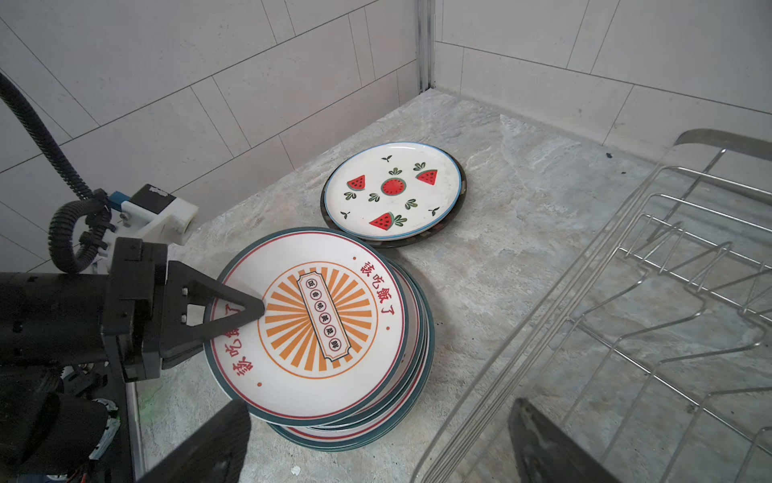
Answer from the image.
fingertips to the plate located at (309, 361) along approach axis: 11 centimeters
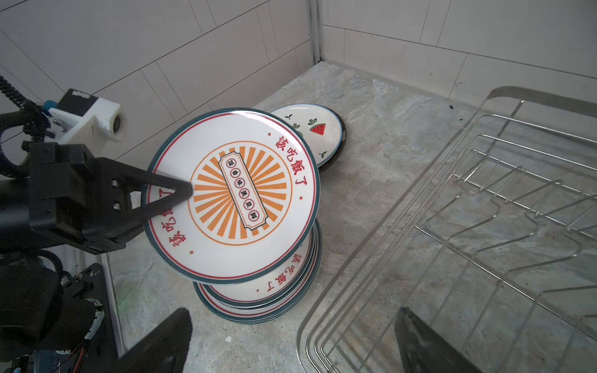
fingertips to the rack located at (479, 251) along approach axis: 16 centimeters
